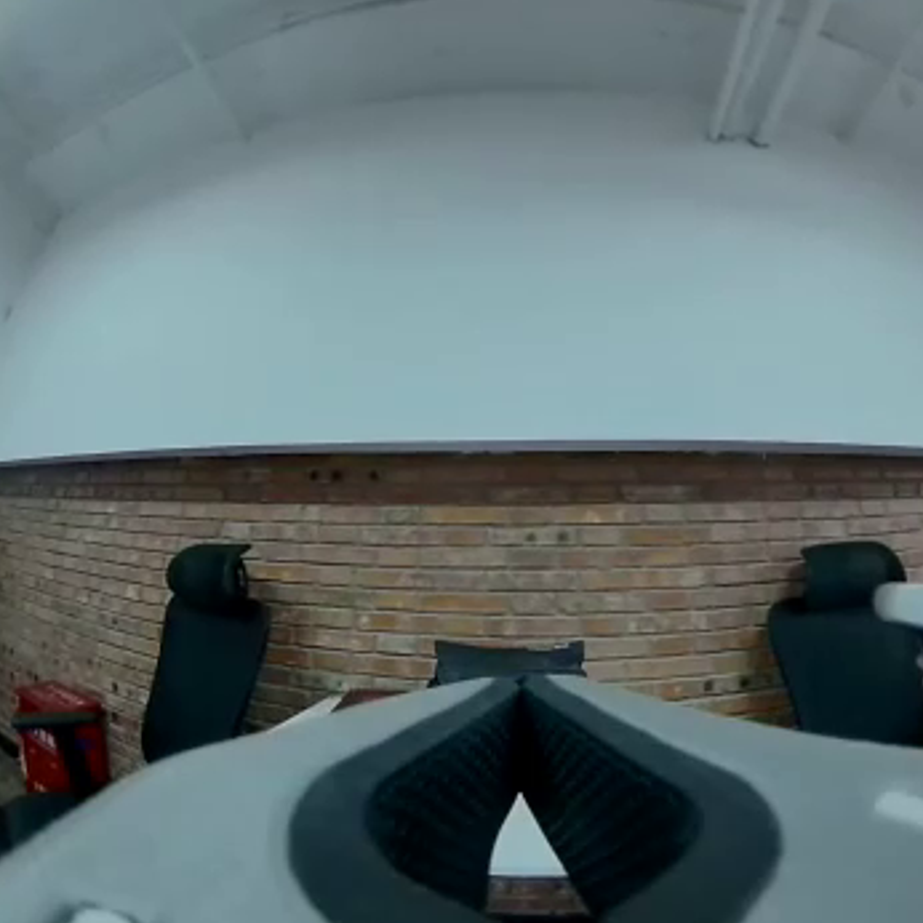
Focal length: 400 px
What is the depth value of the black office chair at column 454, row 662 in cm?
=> 75.1
